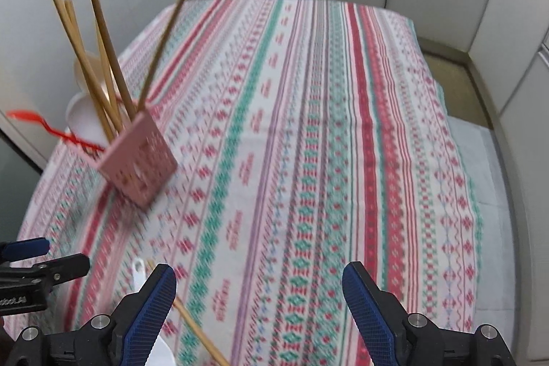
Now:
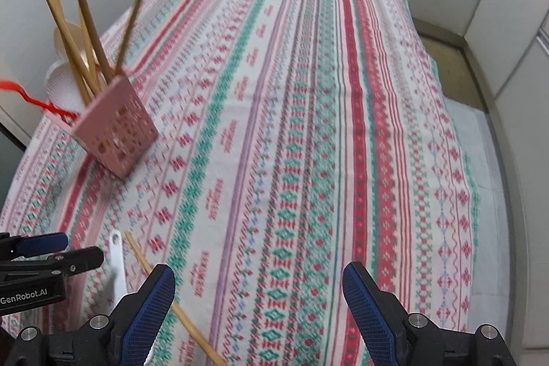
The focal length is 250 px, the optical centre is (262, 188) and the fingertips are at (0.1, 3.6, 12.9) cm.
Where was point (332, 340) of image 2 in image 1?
[344, 360]
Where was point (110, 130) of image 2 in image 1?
[133, 163]
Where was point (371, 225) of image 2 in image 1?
[380, 254]
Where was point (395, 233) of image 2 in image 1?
[403, 260]
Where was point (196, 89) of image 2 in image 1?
[213, 121]
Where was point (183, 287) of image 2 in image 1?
[205, 313]
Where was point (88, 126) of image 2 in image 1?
[113, 160]
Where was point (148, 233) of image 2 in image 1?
[170, 261]
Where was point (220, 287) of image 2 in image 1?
[240, 313]
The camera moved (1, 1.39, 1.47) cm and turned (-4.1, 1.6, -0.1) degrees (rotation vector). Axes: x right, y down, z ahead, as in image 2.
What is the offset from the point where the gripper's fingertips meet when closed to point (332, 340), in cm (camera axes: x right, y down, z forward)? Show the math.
Same point in image 1: (344, 360)
Lens distortion: too large to triangulate
Depth by eye ≈ 17.2 cm
Right of the camera ≈ 5.7 cm
Down from the camera ≈ 12.5 cm
Offset = (right, down, depth) − fingertips = (5.7, 12.5, 17.2) − (0.1, 3.6, 12.9) = (5.6, 8.9, 4.3) cm
Between the fingers? no
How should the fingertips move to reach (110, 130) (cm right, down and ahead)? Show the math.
Same point in image 1: (133, 163)
Lens distortion: too large to triangulate
Depth by eye ≈ 19.0 cm
Right of the camera ≈ -13.6 cm
Down from the camera ≈ -5.2 cm
Offset = (right, down, depth) − fingertips = (-13.6, -5.2, 19.0) − (0.1, 3.6, 12.9) = (-13.7, -8.8, 6.1) cm
Between the fingers? no
